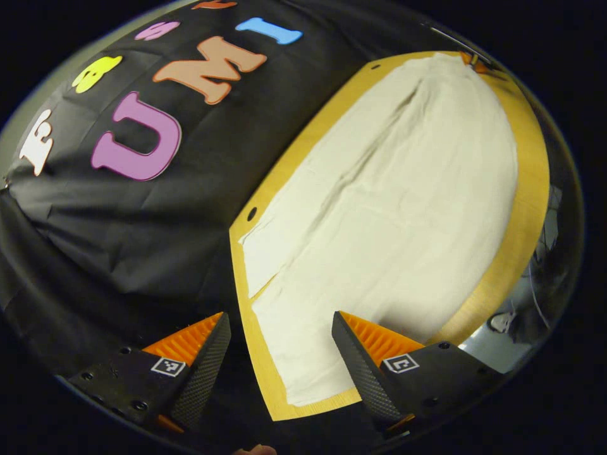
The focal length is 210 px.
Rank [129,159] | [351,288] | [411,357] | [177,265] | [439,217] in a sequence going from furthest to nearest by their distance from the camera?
[177,265] > [129,159] > [351,288] > [439,217] > [411,357]

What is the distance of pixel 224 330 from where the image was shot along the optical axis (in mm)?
118

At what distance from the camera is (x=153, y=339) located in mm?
421

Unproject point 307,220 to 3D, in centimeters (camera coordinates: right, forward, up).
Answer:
(0.8, 36.1, 1.5)

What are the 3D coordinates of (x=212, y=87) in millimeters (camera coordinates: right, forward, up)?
(-274, 458, 525)

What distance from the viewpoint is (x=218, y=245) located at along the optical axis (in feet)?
2.29

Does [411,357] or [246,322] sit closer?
[411,357]

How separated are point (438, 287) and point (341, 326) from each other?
0.10m

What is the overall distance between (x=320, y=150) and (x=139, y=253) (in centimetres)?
69.3

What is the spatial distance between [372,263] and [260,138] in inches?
23.96

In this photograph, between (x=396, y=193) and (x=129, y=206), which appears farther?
(x=129, y=206)

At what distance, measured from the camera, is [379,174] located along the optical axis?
273 millimetres

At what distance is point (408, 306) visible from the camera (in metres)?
0.16

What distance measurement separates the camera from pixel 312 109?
0.65 meters

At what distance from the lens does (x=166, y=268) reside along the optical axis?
594mm

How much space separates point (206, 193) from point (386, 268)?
2.028 ft

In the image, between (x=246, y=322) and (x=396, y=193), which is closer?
(x=396, y=193)

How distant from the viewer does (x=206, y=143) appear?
0.55 m

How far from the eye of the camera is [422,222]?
189 mm

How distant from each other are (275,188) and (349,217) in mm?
357

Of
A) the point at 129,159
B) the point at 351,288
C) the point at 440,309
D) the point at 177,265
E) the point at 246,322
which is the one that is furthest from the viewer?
the point at 177,265

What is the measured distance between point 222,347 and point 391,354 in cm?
10.6

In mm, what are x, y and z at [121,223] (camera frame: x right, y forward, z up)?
(-608, 476, 21)
